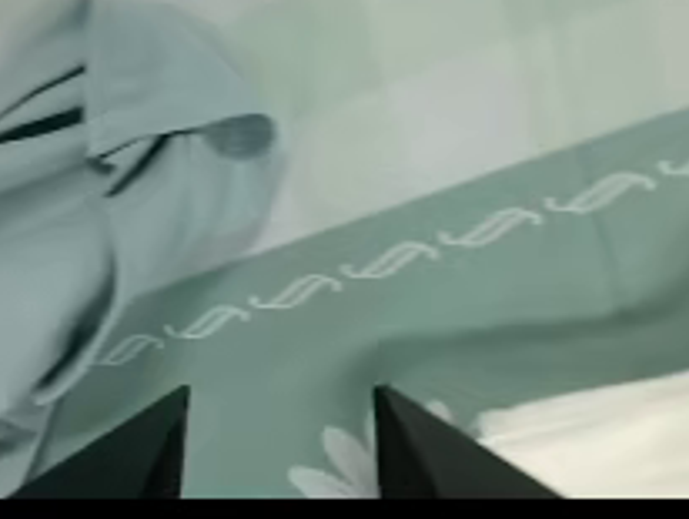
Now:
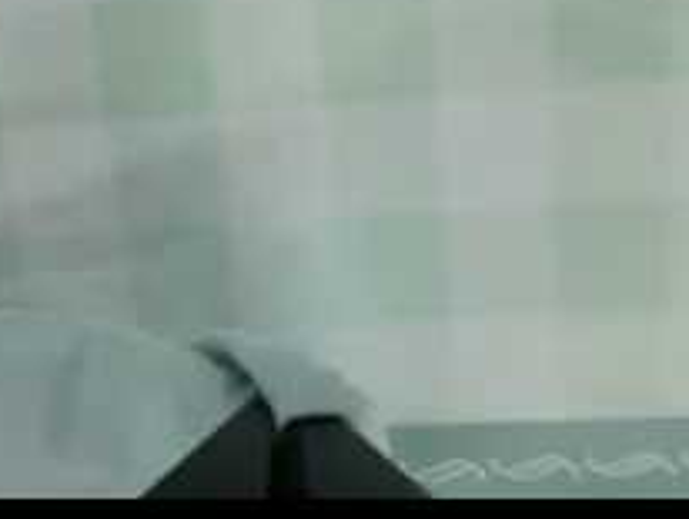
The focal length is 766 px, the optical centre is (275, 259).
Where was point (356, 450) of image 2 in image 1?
on the gripper
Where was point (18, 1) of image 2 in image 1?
out of view
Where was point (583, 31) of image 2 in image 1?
out of view
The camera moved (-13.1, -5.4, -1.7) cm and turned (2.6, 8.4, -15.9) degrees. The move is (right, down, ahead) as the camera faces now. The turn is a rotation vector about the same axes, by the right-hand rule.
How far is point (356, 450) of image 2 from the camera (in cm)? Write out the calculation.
Match in image 1: it moves with the camera, so can't triangulate
Depth ≈ 15.1 cm
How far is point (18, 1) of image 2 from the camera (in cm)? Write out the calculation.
Match in image 1: out of view, so can't triangulate
Depth ≈ 27.9 cm
